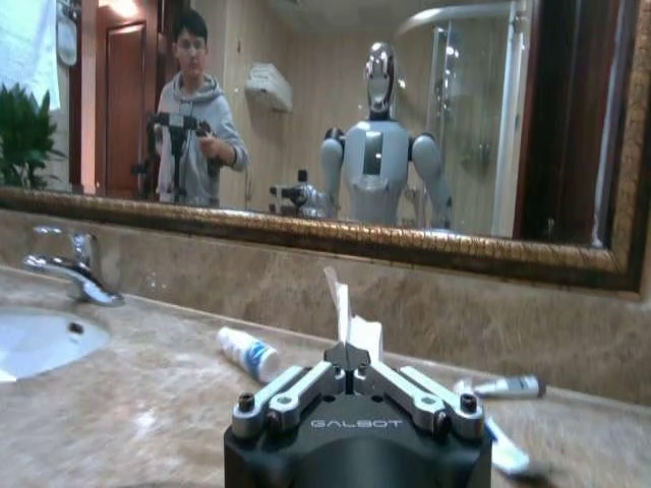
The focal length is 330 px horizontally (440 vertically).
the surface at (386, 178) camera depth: 1.16 m
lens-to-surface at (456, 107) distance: 2.01 m
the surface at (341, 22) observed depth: 2.20 m
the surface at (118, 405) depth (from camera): 0.42 m
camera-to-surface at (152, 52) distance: 1.77 m
